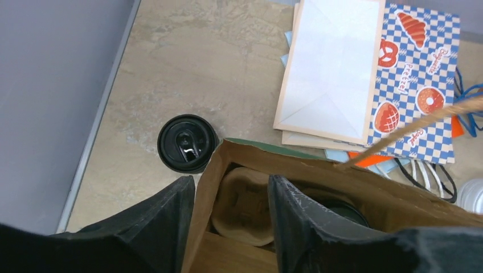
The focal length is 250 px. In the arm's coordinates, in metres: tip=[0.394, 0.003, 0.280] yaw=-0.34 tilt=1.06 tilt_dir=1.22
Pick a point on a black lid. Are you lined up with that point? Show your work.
Black lid: at (187, 139)
Spot straight below the gripper: (235, 189)
Error right in the picture ≈ -0.070 m
Error up in the picture ≈ 0.070 m
Picture right, in the arm's axes = (cos(yaw), sin(yaw)) = (cos(-0.34), sin(-0.34)) = (0.943, -0.333)
Picture up, in the arm's axes = (-sin(yaw), cos(yaw)) = (0.333, 0.943)
Move = error right × picture right + error up × picture up = -0.070 × (0.943, -0.333) + 0.070 × (0.333, 0.943) = (-0.043, 0.089) m
Target = tip + move = (0.394, 0.003) + (-0.043, 0.089) = (0.351, 0.092) m
Distance to move = √((-0.043)² + 0.089²) = 0.099 m
Lined up (within 0.02 m)? 0.099 ≥ 0.02, so no
